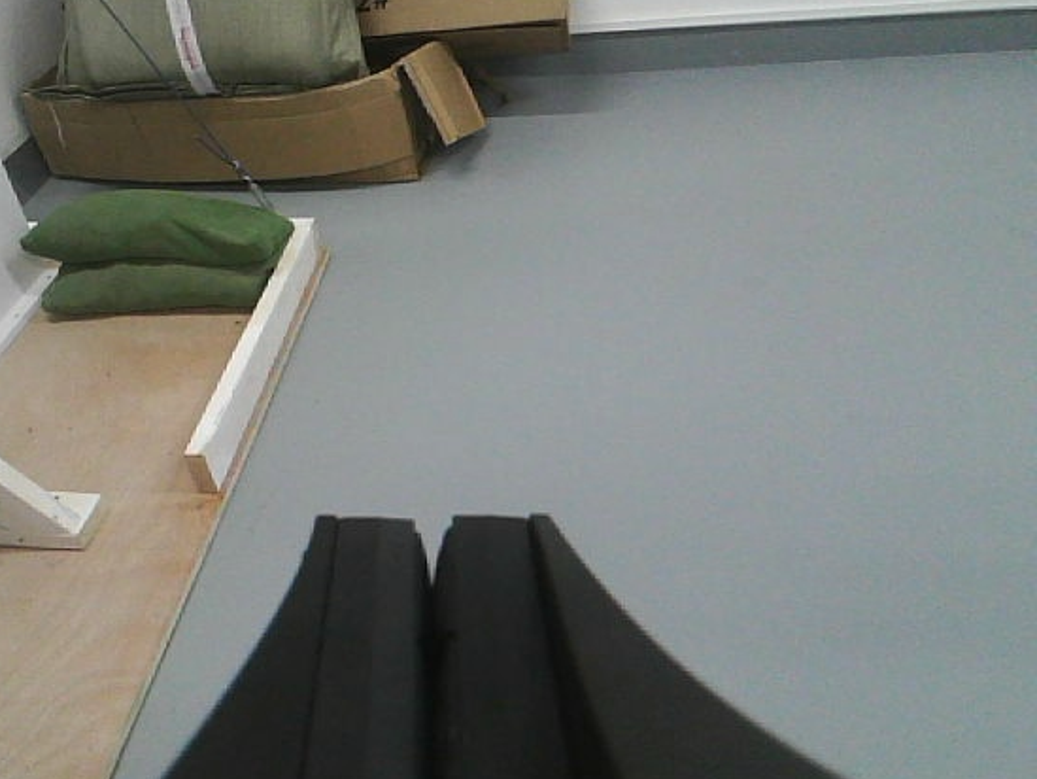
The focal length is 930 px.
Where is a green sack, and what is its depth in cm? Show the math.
Position in the image: (106, 225)
Opposite edges: (41, 224), (292, 230)
Size in pixels = √((292 − 41)² + (230 − 224)²) = 251 px
Real size ≈ 45.8 cm
Distance from the camera = focal length × real size / size in pixels = 930 × 45.8 / 251 = 169.7 cm
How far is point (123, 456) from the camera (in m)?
1.463
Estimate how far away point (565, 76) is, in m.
2.503
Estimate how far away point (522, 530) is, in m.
0.137
